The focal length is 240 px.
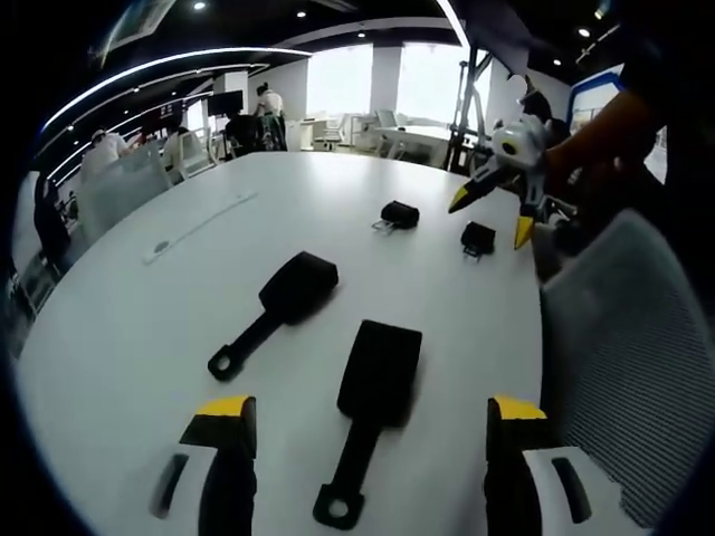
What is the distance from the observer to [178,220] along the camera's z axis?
39.9 centimetres

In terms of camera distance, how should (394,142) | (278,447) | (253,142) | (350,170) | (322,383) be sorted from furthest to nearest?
(253,142), (394,142), (350,170), (322,383), (278,447)

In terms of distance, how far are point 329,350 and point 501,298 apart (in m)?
0.204

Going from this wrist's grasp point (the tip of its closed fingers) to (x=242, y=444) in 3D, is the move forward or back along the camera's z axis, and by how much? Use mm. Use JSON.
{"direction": "back", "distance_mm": 54}

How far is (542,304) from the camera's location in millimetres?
254

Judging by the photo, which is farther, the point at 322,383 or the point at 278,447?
the point at 322,383

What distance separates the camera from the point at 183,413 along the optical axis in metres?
0.136

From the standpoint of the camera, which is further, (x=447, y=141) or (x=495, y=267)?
(x=447, y=141)

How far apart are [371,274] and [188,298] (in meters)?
0.235

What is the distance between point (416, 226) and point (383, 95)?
13.977 feet

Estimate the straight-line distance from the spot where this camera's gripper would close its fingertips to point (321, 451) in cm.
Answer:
7.2

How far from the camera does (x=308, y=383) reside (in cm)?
17.6

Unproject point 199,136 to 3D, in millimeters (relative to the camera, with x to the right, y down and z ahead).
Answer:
(-1911, -1683, 1736)

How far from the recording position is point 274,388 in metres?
0.170

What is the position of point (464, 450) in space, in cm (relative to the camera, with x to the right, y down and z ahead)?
(7.0, 12.2, 13.6)

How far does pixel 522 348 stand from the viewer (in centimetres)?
20.2

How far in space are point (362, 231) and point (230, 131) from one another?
3.337m

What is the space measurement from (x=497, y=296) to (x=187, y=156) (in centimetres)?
291.2

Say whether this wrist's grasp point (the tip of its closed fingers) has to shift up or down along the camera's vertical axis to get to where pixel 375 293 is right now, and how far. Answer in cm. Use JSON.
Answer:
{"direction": "up", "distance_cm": 5.2}

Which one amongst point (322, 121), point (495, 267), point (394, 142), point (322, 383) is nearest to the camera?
point (322, 383)

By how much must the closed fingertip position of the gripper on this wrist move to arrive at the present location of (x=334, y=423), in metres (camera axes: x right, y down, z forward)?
(-0.030, 0.042, 0.037)

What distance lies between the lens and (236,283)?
0.843 feet

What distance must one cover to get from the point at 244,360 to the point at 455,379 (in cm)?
18.6

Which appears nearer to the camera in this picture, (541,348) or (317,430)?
(317,430)

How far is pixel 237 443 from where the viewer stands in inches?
2.36

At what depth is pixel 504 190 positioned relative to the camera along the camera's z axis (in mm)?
591

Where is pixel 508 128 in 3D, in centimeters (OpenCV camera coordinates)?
(19.0, -21.7, 23.1)
